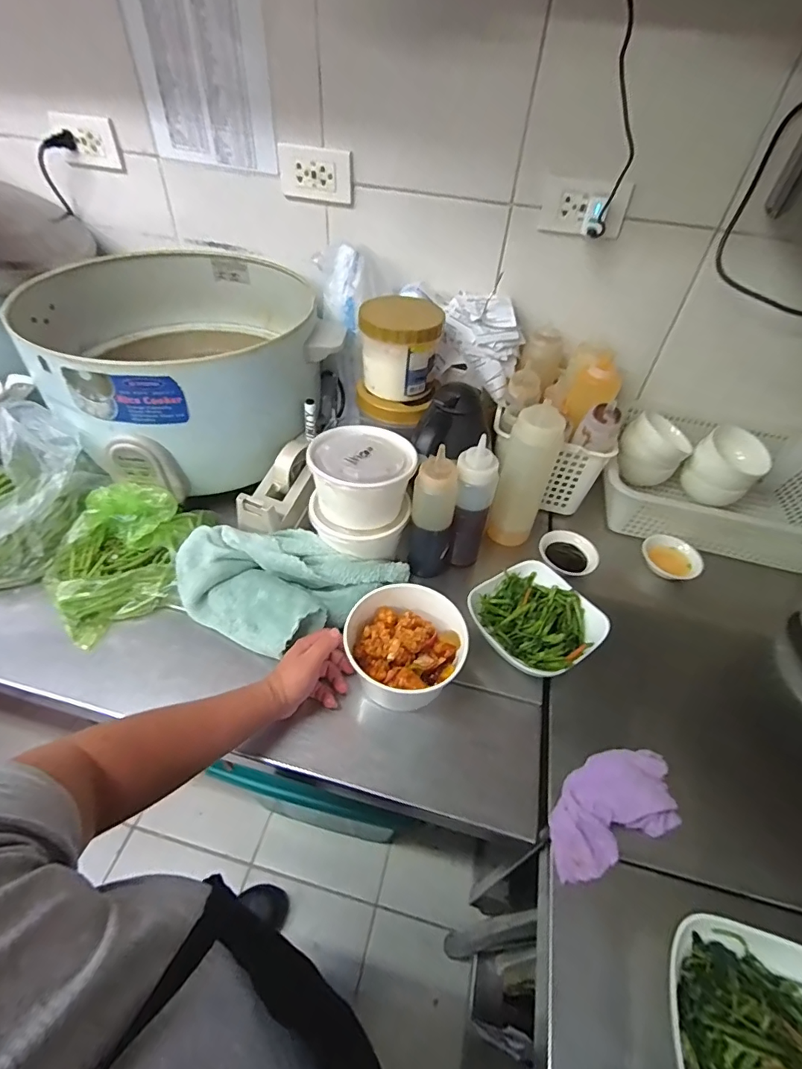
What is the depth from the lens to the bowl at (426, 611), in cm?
55.5
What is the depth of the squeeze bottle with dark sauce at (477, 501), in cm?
65.0
